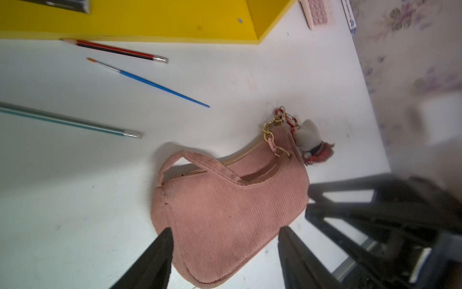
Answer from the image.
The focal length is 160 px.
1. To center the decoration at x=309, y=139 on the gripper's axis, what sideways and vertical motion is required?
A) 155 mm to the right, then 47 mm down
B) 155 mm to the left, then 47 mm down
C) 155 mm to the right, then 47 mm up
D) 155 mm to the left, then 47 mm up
A) 155 mm to the right, then 47 mm down
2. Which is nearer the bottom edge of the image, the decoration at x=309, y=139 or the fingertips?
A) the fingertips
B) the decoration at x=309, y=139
A) the fingertips
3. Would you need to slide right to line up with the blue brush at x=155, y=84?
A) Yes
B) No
B) No
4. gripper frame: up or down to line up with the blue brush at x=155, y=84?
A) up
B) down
A) up
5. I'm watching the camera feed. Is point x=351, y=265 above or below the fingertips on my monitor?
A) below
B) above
A) below
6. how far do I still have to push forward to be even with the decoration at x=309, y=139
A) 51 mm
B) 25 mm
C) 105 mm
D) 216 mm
D) 216 mm
